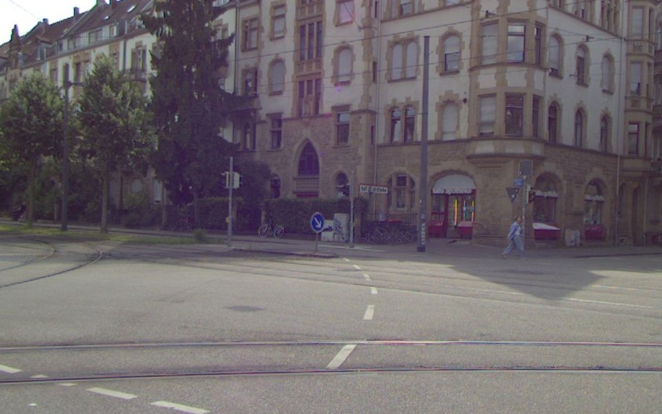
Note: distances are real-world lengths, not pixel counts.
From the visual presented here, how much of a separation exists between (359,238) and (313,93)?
1244 centimetres

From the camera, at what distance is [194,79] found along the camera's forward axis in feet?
140

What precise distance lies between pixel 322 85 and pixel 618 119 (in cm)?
1883

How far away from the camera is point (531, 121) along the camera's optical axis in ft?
119

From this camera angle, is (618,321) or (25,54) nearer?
(618,321)

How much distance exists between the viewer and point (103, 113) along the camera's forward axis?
31.8 metres

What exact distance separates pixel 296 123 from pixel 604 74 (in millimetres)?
19291

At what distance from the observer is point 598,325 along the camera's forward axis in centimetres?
942

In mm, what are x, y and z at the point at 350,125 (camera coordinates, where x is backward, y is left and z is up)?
(-40625, -1155, 4669)

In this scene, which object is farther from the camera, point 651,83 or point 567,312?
point 651,83

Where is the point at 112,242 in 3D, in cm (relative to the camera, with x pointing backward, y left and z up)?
(-2449, 797, -127)

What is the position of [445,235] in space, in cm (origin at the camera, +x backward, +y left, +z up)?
(-3703, -617, -146)

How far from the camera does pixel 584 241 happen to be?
132ft

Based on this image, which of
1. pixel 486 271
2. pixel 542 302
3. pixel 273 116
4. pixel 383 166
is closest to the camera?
pixel 542 302

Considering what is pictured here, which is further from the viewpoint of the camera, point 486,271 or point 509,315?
point 486,271

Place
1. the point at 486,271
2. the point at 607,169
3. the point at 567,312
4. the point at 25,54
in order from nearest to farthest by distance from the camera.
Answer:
the point at 567,312 → the point at 486,271 → the point at 607,169 → the point at 25,54

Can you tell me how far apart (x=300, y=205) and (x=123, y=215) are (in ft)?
54.0

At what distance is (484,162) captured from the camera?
3583 centimetres

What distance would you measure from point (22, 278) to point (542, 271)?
12680 millimetres

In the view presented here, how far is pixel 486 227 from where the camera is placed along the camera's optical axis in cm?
3578

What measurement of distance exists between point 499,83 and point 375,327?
2874 cm

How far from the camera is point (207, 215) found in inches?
1645

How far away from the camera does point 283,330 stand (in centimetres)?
813
